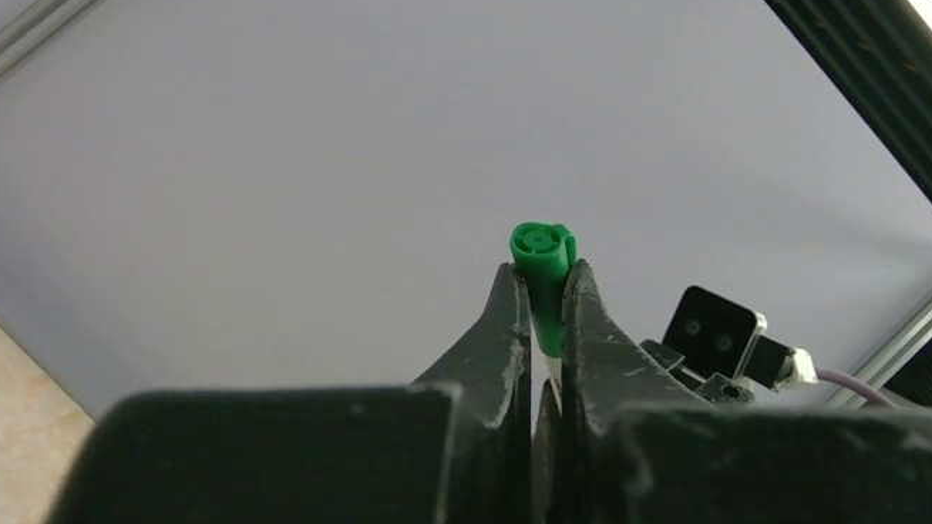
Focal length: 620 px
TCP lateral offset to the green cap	Left 0.2 cm.
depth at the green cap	13.9 cm.
